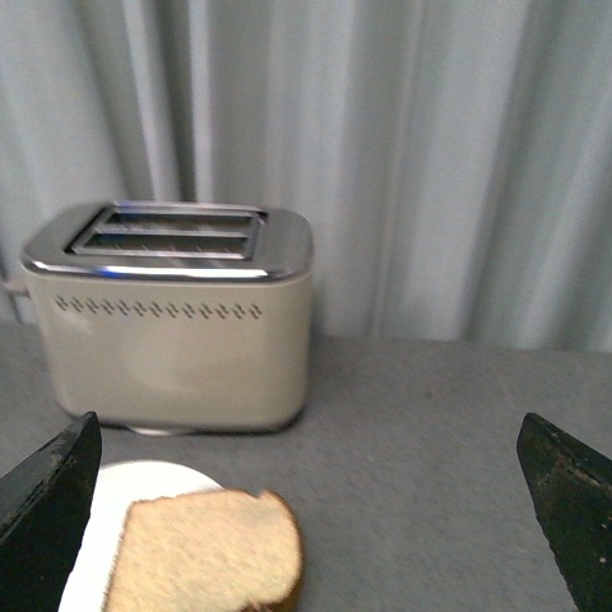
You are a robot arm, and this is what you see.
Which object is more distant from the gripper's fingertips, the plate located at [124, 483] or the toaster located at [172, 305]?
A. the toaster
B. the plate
B.

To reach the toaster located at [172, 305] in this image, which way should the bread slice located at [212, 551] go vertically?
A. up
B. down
A.

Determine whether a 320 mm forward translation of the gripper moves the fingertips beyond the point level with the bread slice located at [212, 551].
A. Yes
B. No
A.

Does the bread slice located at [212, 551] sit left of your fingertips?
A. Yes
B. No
A.

